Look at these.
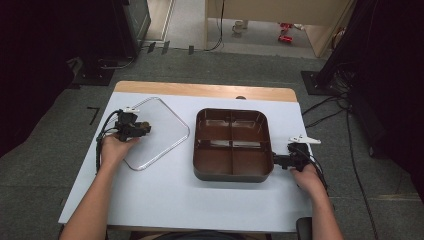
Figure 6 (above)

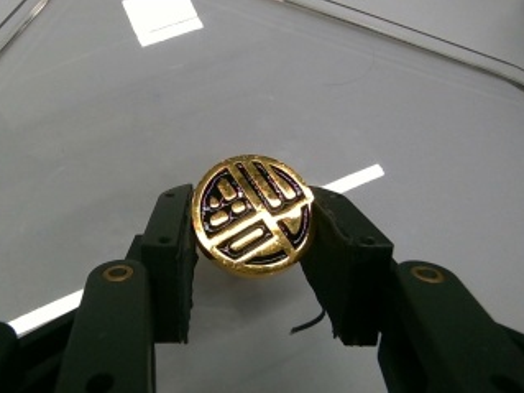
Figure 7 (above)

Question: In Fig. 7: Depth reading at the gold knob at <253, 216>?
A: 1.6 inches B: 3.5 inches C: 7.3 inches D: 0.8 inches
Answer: B

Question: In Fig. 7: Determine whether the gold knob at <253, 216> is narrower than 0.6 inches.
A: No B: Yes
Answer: A

